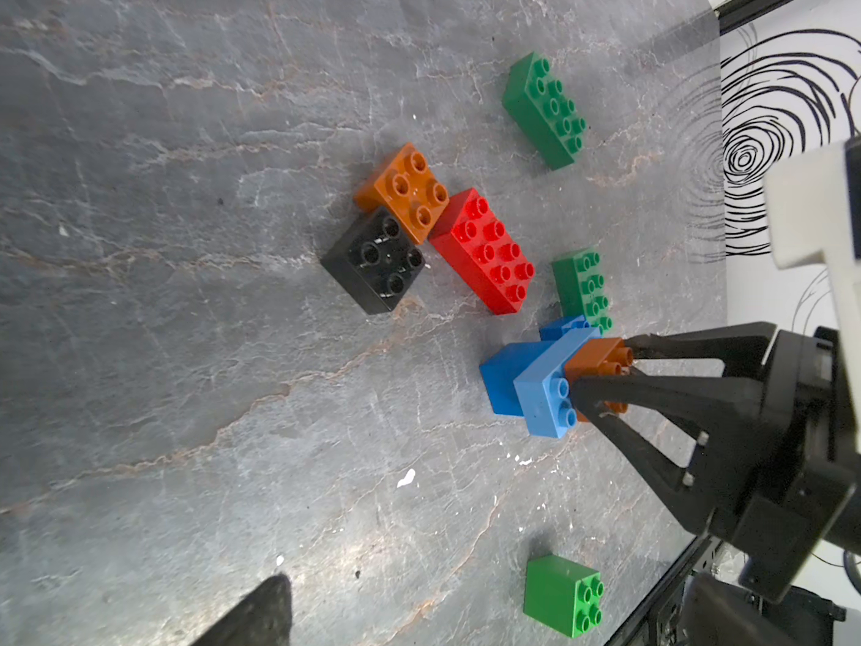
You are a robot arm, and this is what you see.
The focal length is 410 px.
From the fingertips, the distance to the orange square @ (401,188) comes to 15.6 centimeters.
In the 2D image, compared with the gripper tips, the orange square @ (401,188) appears higher.
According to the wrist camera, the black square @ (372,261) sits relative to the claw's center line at 4.4 centimeters up.
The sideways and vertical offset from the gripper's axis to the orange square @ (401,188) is 3.8 centimeters left and 6.9 centimeters up.
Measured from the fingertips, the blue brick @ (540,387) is 11.8 centimeters away.
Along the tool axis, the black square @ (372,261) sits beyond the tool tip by 10.9 centimeters.
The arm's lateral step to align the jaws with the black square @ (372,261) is 4.7 centimeters left.
